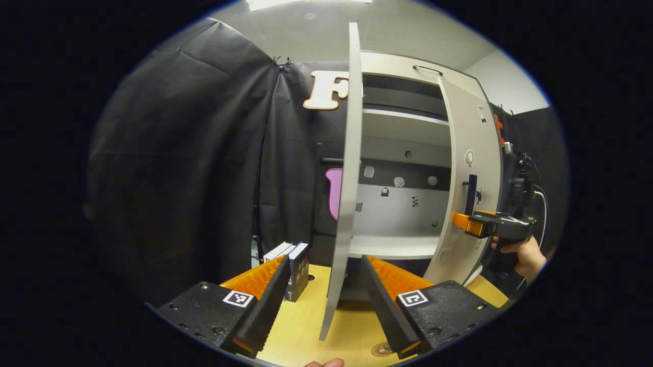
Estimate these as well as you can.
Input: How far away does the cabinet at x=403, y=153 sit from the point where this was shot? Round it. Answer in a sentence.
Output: The camera sees the cabinet at x=403, y=153 at a depth of 63 centimeters.
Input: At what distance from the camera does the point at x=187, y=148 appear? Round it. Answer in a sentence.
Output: The camera sees the point at x=187, y=148 at a depth of 36 centimeters.
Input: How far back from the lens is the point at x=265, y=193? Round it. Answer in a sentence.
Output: The range from the camera to the point at x=265, y=193 is 71 centimeters.
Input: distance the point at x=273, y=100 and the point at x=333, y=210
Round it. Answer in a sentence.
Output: The 3D distance between the point at x=273, y=100 and the point at x=333, y=210 comes to 69 centimeters.
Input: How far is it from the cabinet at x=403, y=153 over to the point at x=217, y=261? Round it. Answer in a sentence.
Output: The Euclidean distance from the cabinet at x=403, y=153 to the point at x=217, y=261 measures 96 centimeters.
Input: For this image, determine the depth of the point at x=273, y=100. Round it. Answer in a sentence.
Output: The z-distance from the camera to the point at x=273, y=100 is 69 centimeters.
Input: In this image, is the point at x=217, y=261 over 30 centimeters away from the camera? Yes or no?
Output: Yes
